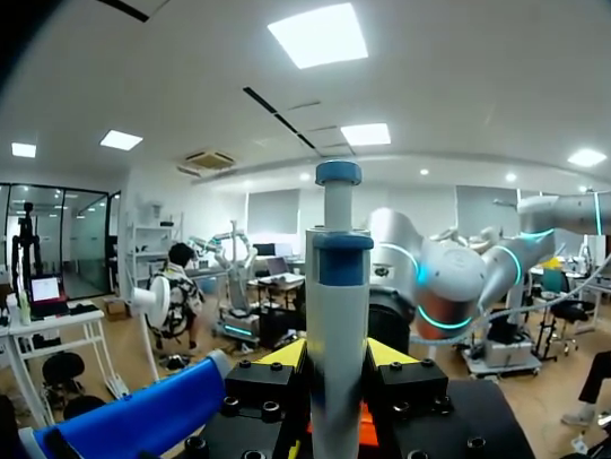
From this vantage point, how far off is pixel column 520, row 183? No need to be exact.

3.42 metres.

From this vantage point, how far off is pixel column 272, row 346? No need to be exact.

2.43 metres.

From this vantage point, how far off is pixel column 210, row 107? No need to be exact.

2.29 metres.

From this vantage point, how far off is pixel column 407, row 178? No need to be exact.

4.46 metres.

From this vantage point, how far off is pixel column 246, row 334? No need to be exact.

2.44 metres.

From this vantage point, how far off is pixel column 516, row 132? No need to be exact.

1.98 metres.

